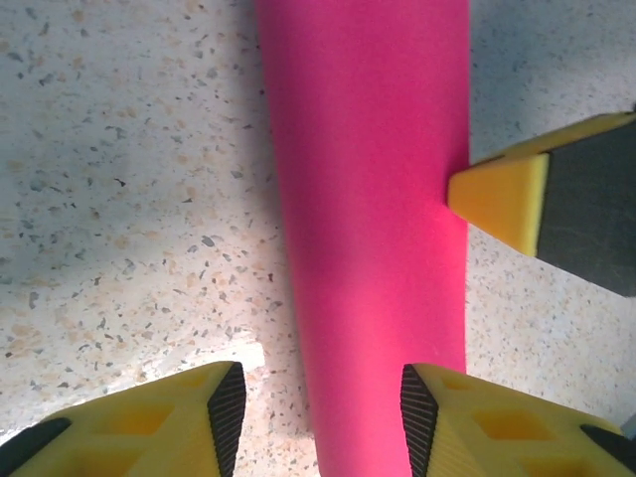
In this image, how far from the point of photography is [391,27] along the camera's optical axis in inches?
5.01

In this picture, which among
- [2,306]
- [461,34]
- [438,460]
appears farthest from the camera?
[461,34]

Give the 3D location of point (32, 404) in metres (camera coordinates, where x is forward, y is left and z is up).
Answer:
(0.117, 0.088, -0.051)

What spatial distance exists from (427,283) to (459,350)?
3.9 cm

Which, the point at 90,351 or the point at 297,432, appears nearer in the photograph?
the point at 90,351

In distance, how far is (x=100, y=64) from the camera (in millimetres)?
115

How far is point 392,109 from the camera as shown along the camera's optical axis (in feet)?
0.438

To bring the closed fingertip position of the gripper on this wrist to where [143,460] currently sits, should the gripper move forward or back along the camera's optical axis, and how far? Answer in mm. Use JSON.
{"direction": "back", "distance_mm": 40}

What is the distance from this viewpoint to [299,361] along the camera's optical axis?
16.7 cm

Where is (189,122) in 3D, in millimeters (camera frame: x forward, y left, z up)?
(130, 43, 39)

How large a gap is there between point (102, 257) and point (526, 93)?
0.235m

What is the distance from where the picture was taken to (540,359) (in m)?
0.274

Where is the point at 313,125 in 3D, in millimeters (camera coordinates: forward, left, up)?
(129, 1, 37)

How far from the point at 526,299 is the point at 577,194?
0.156m

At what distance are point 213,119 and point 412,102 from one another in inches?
2.77

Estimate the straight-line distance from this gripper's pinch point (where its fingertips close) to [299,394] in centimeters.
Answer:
8.4

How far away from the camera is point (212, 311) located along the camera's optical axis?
143mm

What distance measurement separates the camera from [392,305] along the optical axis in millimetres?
146

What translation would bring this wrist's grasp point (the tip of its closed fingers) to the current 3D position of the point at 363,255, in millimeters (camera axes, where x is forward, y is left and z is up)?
(46, -15, 28)

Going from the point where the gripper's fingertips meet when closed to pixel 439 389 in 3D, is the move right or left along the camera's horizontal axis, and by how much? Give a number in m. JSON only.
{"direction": "right", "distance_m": 0.022}

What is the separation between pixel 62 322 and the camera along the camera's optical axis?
0.119 metres

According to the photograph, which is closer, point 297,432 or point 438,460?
point 438,460

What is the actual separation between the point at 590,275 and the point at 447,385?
8.0 cm

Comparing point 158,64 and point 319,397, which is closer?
point 158,64

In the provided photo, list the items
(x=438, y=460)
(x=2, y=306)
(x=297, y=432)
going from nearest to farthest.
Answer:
(x=438, y=460), (x=2, y=306), (x=297, y=432)

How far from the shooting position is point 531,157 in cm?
12.3
